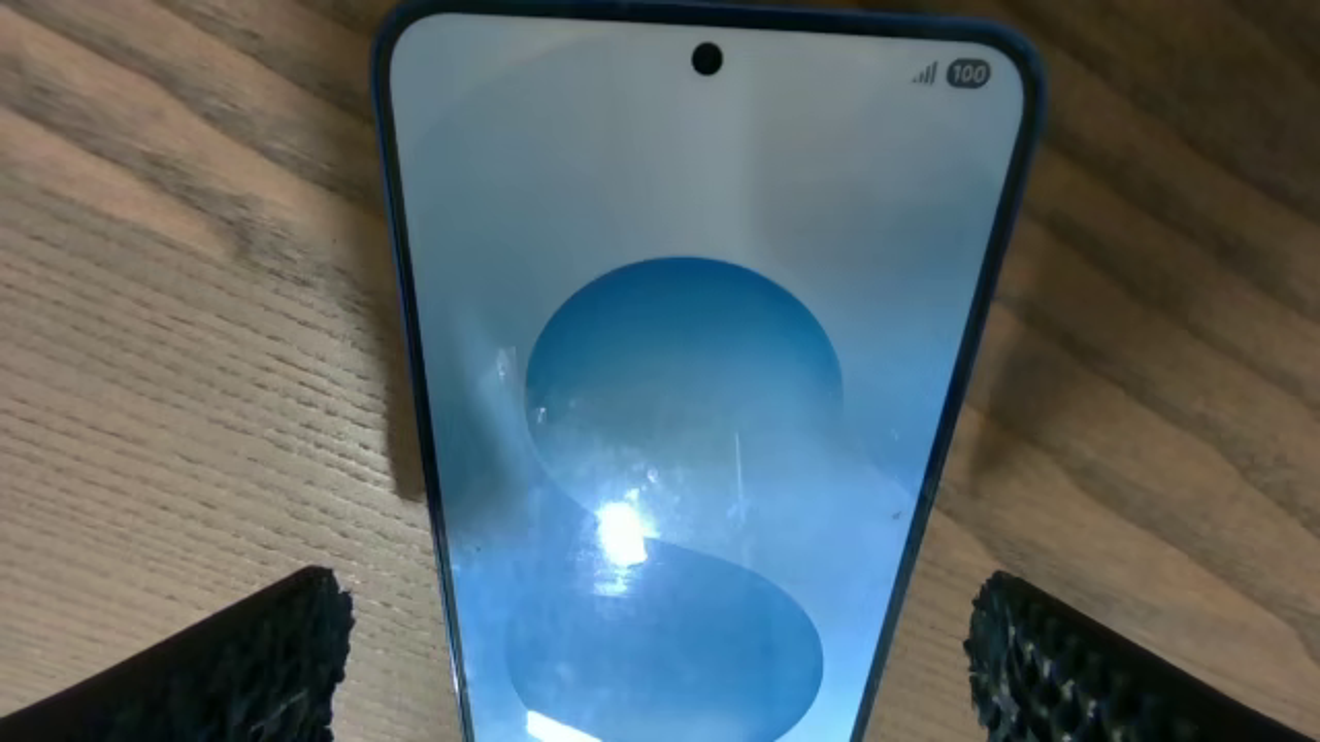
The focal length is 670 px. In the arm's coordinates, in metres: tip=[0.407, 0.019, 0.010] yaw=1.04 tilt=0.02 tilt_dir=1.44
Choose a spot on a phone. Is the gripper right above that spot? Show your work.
Phone: at (704, 184)
Spot straight below the gripper: (658, 558)
Error right in the image ≈ 0.005 m
Error up in the image ≈ 0.057 m
Image right, in the arm's axes = (cos(yaw), sin(yaw)) = (cos(1.04), sin(1.04)) = (0.506, 0.862)
Image up, in the arm's axes = (-sin(yaw), cos(yaw)) = (-0.862, 0.506)
Move = error right × image right + error up × image up = 0.005 × (0.506, 0.862) + 0.057 × (-0.862, 0.506) = (-0.047, 0.033) m
Target = tip + move = (0.407, 0.019) + (-0.047, 0.033) = (0.360, 0.052) m
Length of the move = √((-0.047)² + 0.033²) = 0.057 m
Lined up (within 0.02 m)? 0.057 ≥ 0.02, so no
